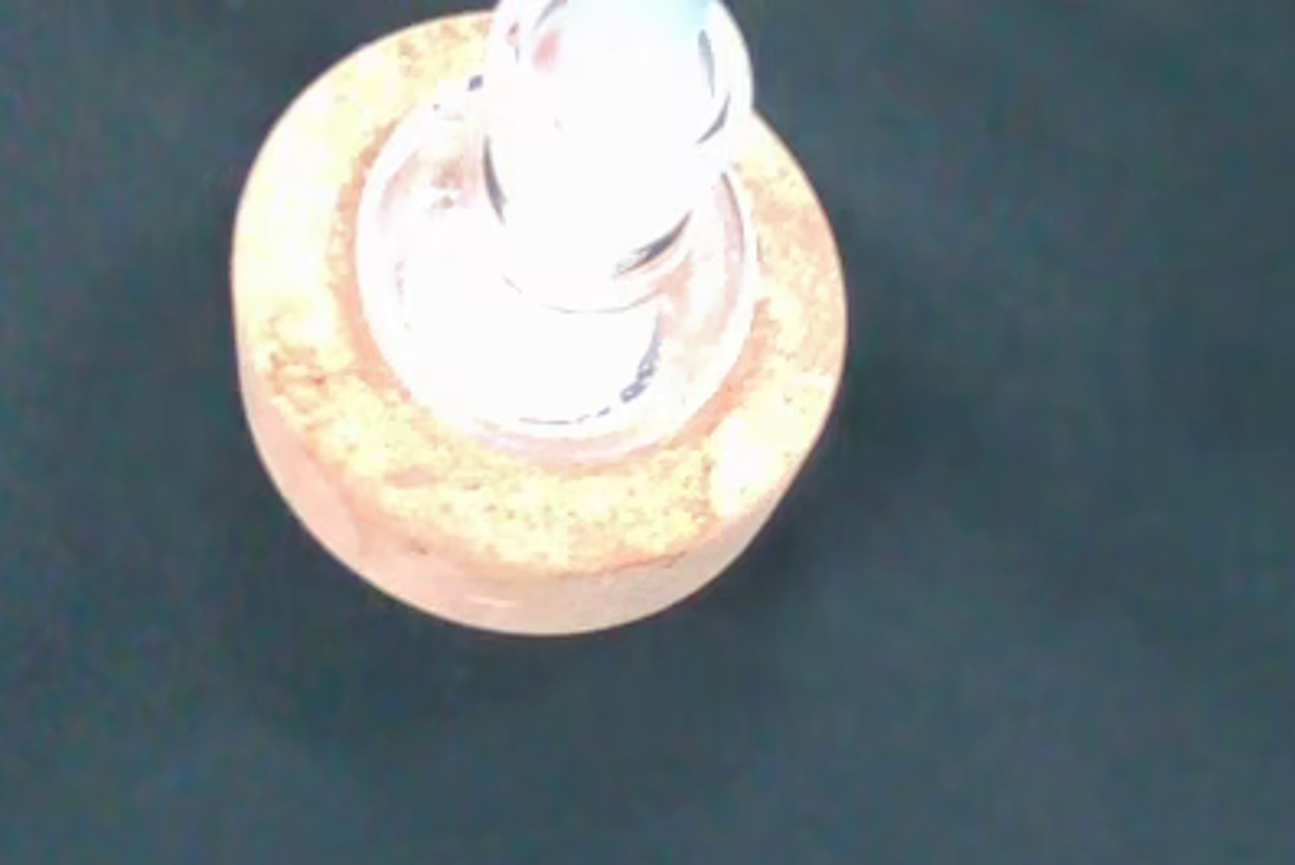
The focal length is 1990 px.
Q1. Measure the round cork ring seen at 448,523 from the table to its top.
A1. 3 cm.

